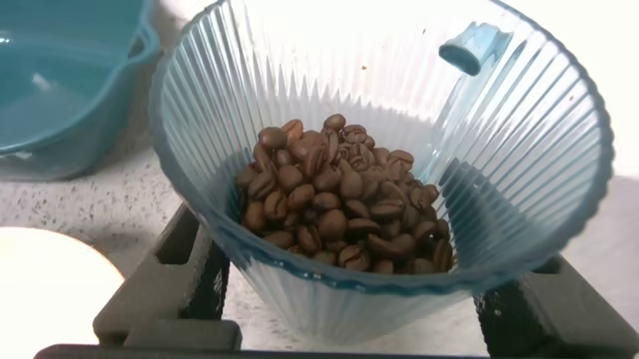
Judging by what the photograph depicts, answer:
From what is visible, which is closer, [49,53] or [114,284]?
[114,284]

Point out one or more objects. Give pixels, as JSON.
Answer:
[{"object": "cup", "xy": [400, 140]}]

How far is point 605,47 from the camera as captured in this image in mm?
271

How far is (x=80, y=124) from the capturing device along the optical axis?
0.187 m

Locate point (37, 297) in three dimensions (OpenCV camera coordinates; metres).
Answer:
(-0.162, 0.066, 0.186)

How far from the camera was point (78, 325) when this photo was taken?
0.189 metres

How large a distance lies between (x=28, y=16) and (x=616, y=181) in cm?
62.2

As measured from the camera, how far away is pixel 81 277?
0.176 meters

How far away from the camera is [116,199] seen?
9.77 inches

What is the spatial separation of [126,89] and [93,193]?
85mm

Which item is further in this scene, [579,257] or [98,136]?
[579,257]

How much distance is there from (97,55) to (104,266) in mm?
244

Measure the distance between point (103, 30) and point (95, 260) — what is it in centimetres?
24.0

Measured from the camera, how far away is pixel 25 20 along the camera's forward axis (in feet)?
0.952

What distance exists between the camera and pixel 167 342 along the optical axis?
61 millimetres

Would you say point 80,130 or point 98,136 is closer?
point 80,130

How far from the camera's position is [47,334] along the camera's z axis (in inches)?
7.34

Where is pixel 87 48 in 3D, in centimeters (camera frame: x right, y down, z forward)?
(-21.7, -12.7, 30.3)
